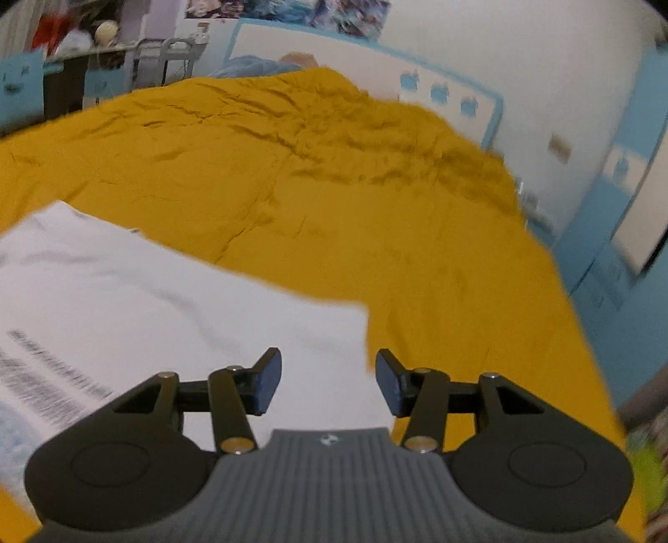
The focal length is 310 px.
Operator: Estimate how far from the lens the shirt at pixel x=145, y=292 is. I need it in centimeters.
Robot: 28.7 cm
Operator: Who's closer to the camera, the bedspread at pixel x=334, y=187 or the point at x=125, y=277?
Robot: the point at x=125, y=277
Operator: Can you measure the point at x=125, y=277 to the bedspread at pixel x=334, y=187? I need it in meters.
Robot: 0.449 m
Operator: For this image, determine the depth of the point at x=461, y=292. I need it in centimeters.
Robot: 45.3 cm
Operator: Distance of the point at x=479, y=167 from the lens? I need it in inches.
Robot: 43.1 in
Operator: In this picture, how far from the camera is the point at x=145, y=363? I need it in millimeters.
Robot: 232 mm
